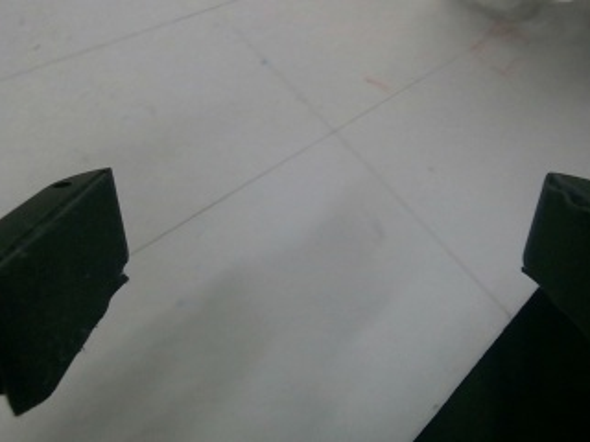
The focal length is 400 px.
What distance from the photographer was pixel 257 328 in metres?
0.13

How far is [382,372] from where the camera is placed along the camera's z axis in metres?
0.13

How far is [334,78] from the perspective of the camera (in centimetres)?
19.2

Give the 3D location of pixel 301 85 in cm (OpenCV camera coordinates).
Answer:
(0.3, -6.3, 18.6)

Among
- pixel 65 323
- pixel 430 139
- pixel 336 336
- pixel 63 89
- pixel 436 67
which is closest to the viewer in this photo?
pixel 65 323

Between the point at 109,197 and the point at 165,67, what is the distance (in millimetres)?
116

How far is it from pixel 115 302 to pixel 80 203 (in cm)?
6.6

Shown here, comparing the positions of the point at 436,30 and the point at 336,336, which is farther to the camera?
the point at 436,30

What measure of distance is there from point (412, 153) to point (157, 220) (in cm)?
11.4

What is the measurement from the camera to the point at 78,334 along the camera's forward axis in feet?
0.23

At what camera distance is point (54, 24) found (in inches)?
6.73

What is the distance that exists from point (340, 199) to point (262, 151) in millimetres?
37

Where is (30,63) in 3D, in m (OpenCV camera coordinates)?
(-0.106, -0.063, 0.160)

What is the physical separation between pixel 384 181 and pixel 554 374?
3.85 inches

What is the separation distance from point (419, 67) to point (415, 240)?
0.10 m

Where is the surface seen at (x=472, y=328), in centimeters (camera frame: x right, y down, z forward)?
(6.7, 4.0, 14.8)

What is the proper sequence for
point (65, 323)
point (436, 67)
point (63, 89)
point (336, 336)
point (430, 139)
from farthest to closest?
point (436, 67), point (430, 139), point (63, 89), point (336, 336), point (65, 323)

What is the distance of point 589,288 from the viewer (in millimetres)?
68

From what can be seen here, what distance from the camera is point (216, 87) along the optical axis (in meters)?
0.17

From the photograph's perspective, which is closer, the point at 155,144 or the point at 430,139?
the point at 155,144

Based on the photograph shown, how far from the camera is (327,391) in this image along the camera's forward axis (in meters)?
0.13

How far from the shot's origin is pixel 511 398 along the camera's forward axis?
0.455 feet

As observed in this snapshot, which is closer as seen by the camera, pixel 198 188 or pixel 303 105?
pixel 198 188
